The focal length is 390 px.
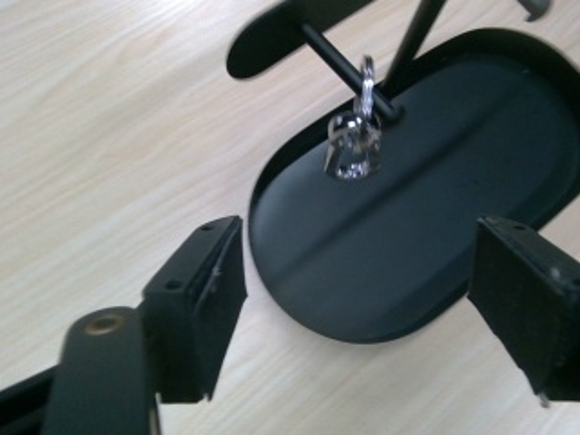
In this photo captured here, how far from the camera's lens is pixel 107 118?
30.4cm

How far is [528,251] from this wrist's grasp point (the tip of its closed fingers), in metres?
0.05

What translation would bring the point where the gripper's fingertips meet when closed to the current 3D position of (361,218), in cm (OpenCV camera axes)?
(3.4, -0.7, 17.4)

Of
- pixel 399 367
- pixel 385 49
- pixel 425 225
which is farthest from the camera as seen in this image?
pixel 385 49

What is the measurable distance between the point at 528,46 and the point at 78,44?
0.36 m

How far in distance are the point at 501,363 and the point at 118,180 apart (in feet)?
0.98

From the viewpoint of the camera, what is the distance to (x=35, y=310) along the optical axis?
10.43 inches

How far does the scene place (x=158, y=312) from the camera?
0.07m

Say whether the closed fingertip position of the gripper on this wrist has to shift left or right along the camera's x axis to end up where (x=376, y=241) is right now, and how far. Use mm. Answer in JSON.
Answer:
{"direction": "right", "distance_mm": 44}

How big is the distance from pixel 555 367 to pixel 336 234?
0.21 metres

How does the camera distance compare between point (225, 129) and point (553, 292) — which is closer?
point (553, 292)

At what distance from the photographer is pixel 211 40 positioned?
0.33m

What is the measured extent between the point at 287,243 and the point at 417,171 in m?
0.12

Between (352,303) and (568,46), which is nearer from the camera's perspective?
(352,303)

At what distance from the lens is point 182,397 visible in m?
0.07

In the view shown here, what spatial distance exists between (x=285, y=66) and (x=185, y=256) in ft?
0.90

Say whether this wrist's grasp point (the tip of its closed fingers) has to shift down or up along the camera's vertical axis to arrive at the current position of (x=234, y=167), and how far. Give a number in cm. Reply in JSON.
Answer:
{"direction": "up", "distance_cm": 4.4}

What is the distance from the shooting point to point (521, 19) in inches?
13.60

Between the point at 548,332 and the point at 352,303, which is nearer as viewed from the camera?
the point at 548,332

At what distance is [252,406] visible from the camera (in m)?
0.25

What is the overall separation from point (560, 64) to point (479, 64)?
0.205ft

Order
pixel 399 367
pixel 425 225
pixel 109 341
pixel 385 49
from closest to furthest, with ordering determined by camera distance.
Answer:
pixel 109 341 < pixel 399 367 < pixel 425 225 < pixel 385 49

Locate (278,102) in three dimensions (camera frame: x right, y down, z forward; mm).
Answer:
(-9, -91, 312)

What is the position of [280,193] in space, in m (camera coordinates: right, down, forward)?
(-0.007, -0.018, 0.289)

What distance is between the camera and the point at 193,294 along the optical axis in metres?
0.07

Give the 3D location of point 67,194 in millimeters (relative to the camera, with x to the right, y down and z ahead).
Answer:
(-154, -16, 287)

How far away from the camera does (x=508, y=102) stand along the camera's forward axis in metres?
0.32
